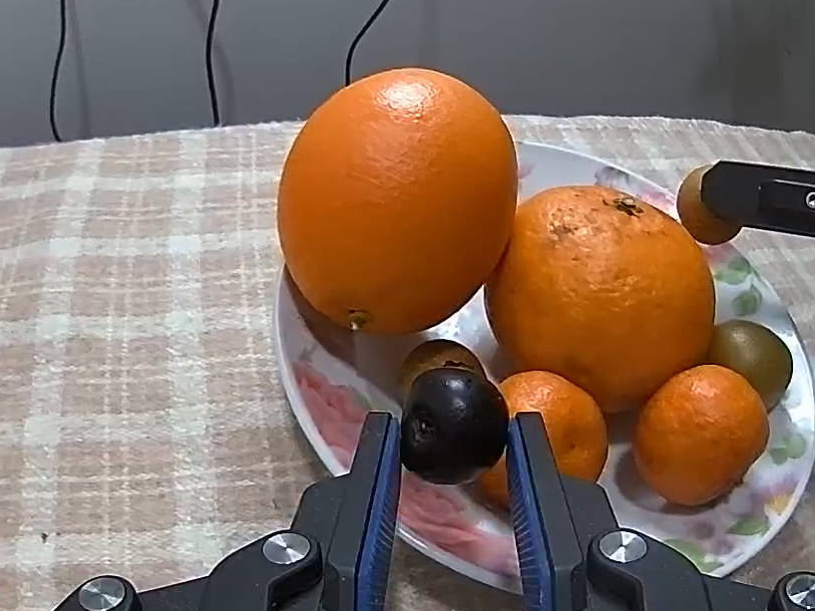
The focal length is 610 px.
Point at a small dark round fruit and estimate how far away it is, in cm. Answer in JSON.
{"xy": [452, 423], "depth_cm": 11.7}
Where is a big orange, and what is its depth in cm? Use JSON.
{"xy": [396, 189], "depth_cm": 14.3}
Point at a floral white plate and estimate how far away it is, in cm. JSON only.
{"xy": [335, 374], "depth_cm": 16.1}
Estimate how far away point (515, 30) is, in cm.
49.0
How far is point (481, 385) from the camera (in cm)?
12.3
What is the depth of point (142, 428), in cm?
16.3
